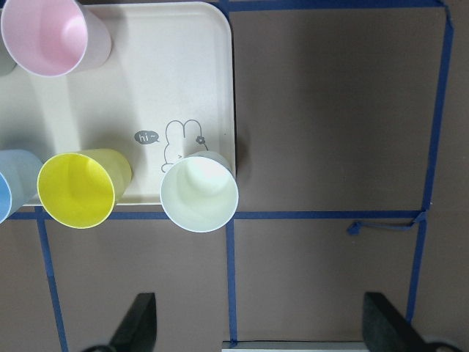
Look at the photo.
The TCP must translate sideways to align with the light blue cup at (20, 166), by 24.5 cm to the left.
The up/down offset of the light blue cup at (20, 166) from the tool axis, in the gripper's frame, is 4.7 cm up.
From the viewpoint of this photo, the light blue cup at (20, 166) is 36.3 cm away.
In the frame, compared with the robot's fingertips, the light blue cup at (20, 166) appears higher.
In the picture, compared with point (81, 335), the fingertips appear higher.
